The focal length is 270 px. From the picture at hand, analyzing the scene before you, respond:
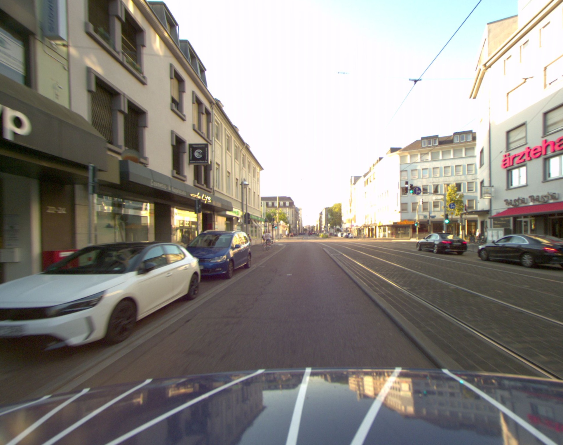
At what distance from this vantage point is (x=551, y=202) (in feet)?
52.1

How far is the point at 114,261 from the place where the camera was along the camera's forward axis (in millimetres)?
5517

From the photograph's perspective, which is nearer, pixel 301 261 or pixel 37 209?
pixel 37 209

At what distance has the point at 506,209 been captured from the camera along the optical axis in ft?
65.3

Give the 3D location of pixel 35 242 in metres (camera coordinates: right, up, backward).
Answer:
(-6.22, -0.54, -7.49)

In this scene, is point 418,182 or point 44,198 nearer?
point 44,198

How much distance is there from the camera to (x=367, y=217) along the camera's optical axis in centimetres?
7257

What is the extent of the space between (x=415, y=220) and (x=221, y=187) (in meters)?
38.8

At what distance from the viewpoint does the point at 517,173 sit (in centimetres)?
1921

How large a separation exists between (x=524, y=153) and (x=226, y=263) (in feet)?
74.9

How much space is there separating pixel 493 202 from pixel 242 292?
24.2m

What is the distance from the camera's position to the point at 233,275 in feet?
35.4

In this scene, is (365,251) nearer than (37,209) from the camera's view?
No

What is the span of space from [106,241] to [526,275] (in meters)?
15.0

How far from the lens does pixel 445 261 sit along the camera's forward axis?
12.7 metres

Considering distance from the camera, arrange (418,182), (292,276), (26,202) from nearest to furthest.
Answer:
1. (26,202)
2. (292,276)
3. (418,182)

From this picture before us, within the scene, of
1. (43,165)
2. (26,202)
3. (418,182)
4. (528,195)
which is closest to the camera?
(43,165)

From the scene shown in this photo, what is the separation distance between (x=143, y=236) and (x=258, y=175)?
27.2 metres

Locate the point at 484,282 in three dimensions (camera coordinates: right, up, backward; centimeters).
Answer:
(623, -183, -744)

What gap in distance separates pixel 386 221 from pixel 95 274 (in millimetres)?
54256

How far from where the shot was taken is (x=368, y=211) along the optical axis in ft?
228

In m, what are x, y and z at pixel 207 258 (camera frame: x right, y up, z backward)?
(-2.37, -1.20, -9.06)

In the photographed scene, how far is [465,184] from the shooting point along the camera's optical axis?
142ft
